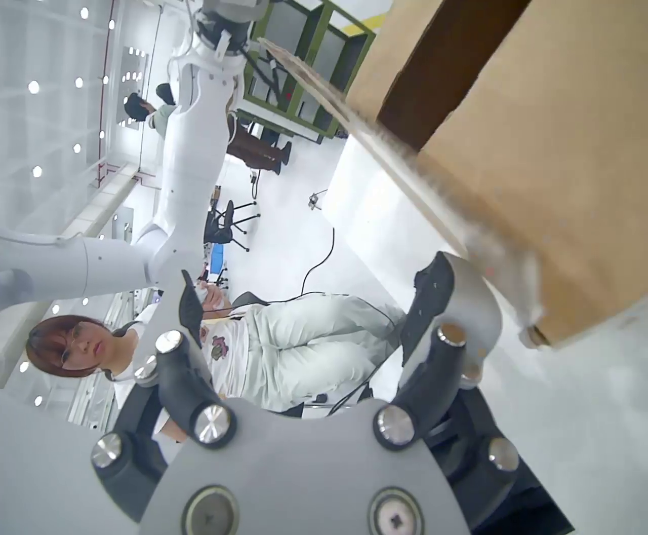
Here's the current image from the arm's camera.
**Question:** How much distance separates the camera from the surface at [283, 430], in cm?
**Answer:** I'd say 5.7 cm.

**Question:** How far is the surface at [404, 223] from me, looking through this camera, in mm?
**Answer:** The camera is 388 mm from the surface at [404, 223].

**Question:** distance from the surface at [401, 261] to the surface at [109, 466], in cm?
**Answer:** The distance is about 38.3 cm.

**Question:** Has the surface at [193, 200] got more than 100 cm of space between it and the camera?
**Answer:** nope

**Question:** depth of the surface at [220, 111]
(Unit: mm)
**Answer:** 354 mm from the camera.

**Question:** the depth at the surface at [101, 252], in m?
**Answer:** Roughly 0.356 m from the viewpoint.

